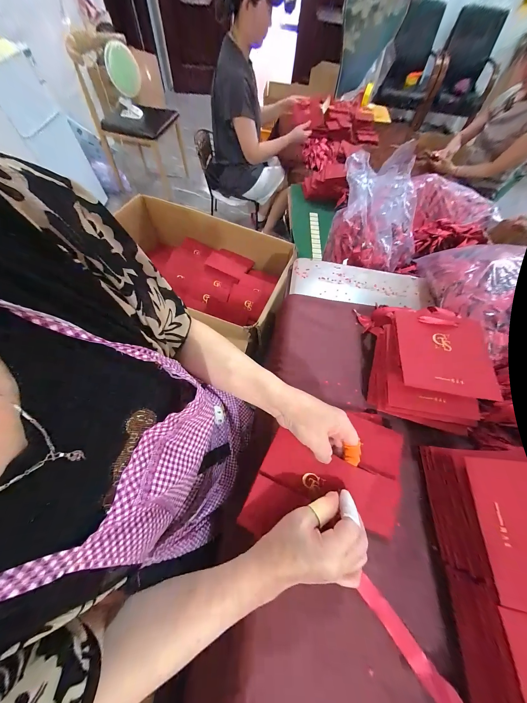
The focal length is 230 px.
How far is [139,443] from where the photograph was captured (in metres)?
0.222

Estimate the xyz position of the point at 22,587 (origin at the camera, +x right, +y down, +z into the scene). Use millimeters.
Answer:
(-145, 143, 138)

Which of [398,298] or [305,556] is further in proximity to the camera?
[398,298]

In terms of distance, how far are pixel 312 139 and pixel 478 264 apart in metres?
1.449

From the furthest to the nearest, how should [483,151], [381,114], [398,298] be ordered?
1. [381,114]
2. [483,151]
3. [398,298]

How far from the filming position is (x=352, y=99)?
6.221 ft

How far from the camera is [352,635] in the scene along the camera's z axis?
0.878 ft

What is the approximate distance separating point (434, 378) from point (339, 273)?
0.318m

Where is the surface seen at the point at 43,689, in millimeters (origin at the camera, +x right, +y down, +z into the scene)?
(-161, 248, 167)

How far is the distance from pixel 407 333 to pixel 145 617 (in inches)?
19.85

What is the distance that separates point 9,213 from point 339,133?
1800 millimetres

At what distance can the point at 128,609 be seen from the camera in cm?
25.5

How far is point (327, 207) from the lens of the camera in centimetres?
112.1

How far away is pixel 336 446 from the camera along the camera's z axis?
311 mm

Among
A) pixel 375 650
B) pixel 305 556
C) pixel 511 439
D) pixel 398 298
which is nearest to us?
pixel 305 556

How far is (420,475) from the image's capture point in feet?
1.160

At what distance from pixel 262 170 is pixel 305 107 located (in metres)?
0.347

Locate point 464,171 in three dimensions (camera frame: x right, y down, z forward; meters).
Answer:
(1.133, -1.019, 1.287)

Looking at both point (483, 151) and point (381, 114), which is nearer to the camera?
point (483, 151)

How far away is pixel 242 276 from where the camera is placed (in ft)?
2.618

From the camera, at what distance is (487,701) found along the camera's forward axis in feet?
0.738

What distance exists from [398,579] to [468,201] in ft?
4.475

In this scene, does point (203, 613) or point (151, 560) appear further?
point (151, 560)
